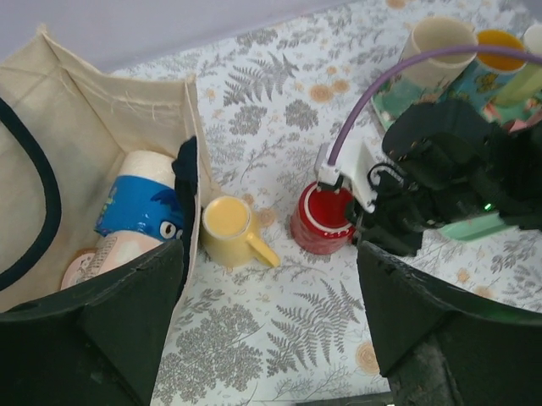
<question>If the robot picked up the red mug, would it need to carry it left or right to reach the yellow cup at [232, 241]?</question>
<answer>Left.</answer>
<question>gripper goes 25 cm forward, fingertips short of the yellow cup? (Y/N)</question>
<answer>N.</answer>
